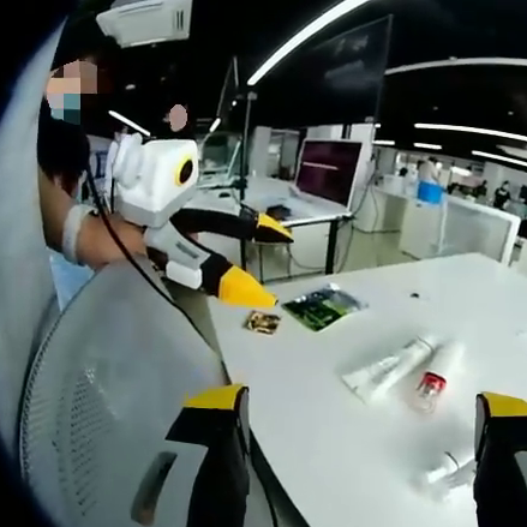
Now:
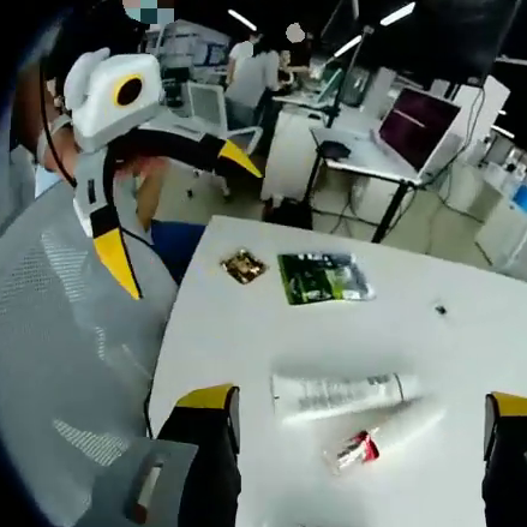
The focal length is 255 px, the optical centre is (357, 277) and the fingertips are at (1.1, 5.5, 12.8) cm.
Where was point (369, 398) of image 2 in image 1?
[412, 356]
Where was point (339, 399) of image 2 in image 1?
[395, 366]
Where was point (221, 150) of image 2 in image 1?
[259, 220]
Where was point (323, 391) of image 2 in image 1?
[382, 366]
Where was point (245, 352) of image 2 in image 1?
[309, 372]
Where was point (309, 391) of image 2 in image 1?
[373, 372]
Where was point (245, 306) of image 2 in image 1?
[284, 346]
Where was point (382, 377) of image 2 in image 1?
[411, 342]
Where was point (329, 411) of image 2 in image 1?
[394, 376]
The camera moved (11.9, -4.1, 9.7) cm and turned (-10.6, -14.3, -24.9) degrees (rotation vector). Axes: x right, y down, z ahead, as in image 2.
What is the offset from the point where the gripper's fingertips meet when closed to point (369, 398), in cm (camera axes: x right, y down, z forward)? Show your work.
Same point in image 1: (412, 356)
Lens distortion: small
Corrected for the turn = (412, 356) rotated by (10.6, 14.3, 24.9) degrees = (447, 341)
Disparity in x = 447 - 369 = 78 px
Pixels from centre = 447 - 357 = 90 px
Depth = (focal length × move right - pixels from centre × move ahead) / disparity = (255 × 11.9 - 90 × 9.7) / 78 = (3034.5 - 873) / 78 = 2161.5 / 78 = 27.7 cm
Right of the camera ≈ 1.4 cm
Down from the camera ≈ 14.3 cm
Offset = (right, down, depth) - fingertips = (1.4, 14.3, 27.7) - (1.1, 5.5, 12.8) = (0.3, 8.8, 14.9) cm
If I closed now, would that point be between the fingertips? no
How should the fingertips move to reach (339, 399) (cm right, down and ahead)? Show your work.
Same point in image 1: (395, 366)
Lens distortion: large, but it mostly cancels out here
Corrected for the turn = (395, 366) rotated by (10.6, 14.3, 24.9) degrees = (426, 341)
Disparity in x = 426 - 339 = 87 px
Pixels from centre = 426 - 357 = 69 px
Depth = (focal length × move right - pixels from centre × move ahead) / disparity = (255 × 11.9 - 69 × 9.7) / 87 = (3034.5 - 669.3) / 87 = 2365.2 / 87 = 27.2 cm
Right of the camera ≈ -2.2 cm
Down from the camera ≈ 14.2 cm
Offset = (right, down, depth) - fingertips = (-2.2, 14.2, 27.2) - (1.1, 5.5, 12.8) = (-3.3, 8.7, 14.4) cm
If I closed now, would that point be between the fingertips? no
